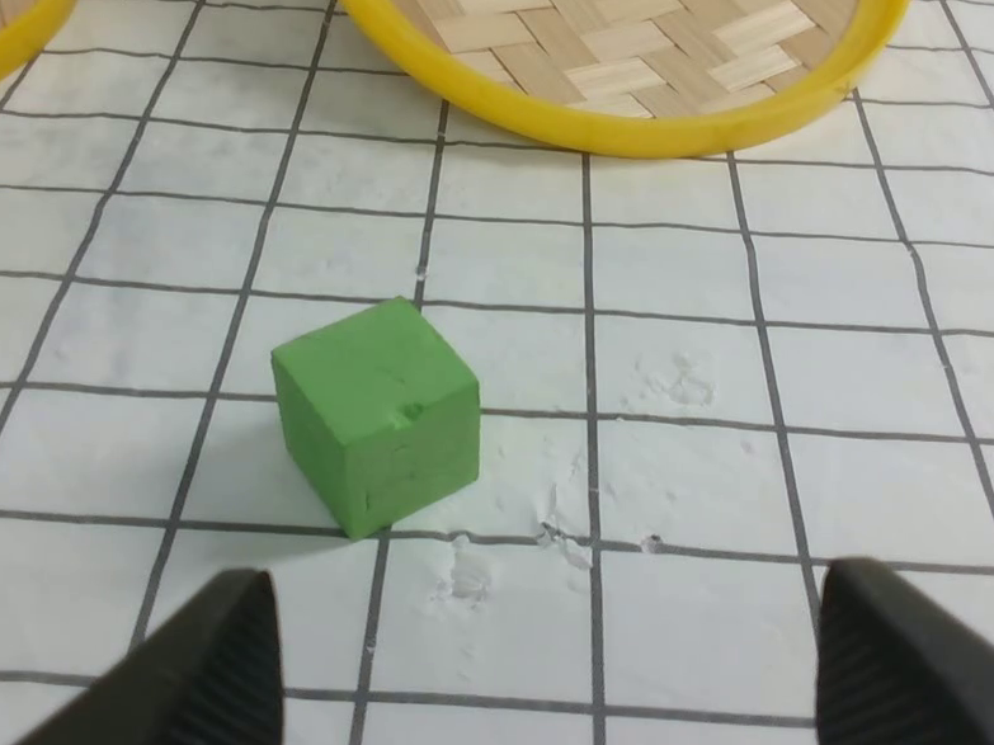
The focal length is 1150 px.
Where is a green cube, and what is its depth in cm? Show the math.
Pixel: (371, 376)
Edge pixels: (336, 322), (427, 504)
Size in pixels = √((427 - 336)² + (504 - 322)²) = 203 px
Real size ≈ 4.6 cm
Distance = focal length × real size / size in pixels = 1150 × 4.6 / 203 = 26.1 cm
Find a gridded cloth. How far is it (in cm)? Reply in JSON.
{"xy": [890, 338], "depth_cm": 31.8}
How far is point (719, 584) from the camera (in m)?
0.256
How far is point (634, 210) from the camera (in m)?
0.357
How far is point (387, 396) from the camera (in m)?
0.246
